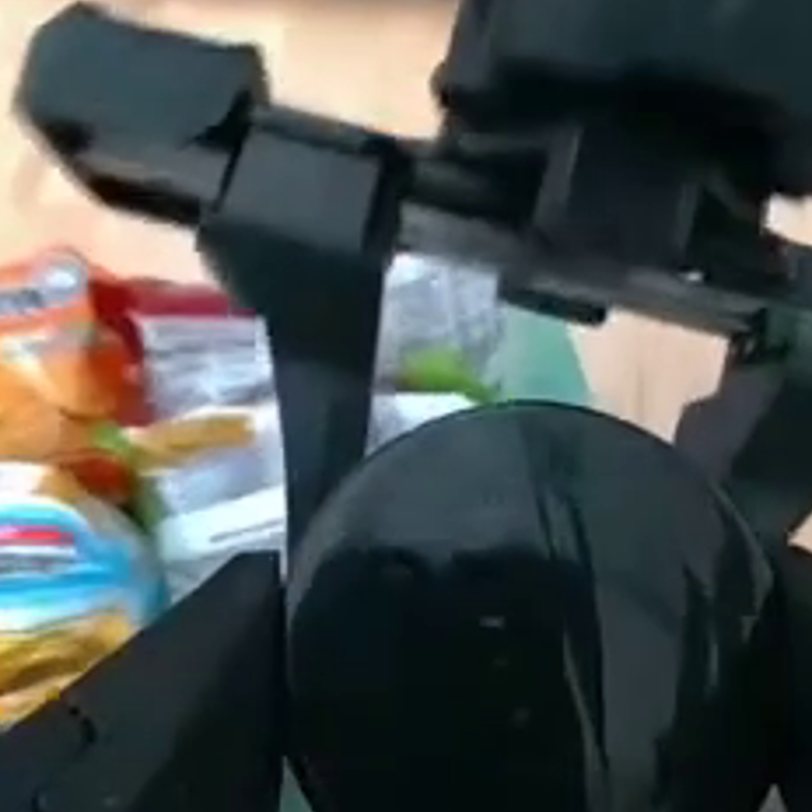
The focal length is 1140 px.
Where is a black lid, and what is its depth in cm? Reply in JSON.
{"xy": [533, 666], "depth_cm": 8.5}
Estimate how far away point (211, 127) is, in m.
0.17
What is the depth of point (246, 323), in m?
0.31
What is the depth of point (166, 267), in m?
0.45
